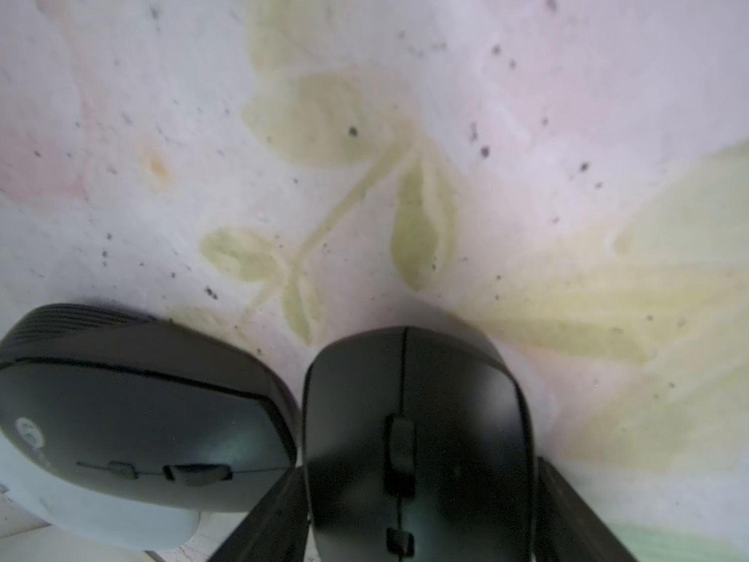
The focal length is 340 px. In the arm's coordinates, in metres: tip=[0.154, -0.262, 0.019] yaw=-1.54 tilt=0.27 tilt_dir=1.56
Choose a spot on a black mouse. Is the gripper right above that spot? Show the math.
Black mouse: at (413, 409)
Spot straight below the gripper: (419, 487)
Gap right in the picture ≈ 0.001 m
Gap up in the picture ≈ 0.034 m
Picture right, in the arm's axes = (cos(yaw), sin(yaw)) = (cos(-1.54), sin(-1.54)) = (0.031, -1.000)
Picture up, in the arm's axes = (-sin(yaw), cos(yaw)) = (1.000, 0.031)
Move = gap right × picture right + gap up × picture up = 0.001 × (0.031, -1.000) + 0.034 × (1.000, 0.031) = (0.034, 0.000) m
Target = tip + move = (0.154, -0.262) + (0.034, 0.000) = (0.188, -0.262) m
Length of the move = √(0.034² + 0.000²) = 0.034 m
Lined up (within 0.02 m)? 0.034 ≥ 0.02, so no
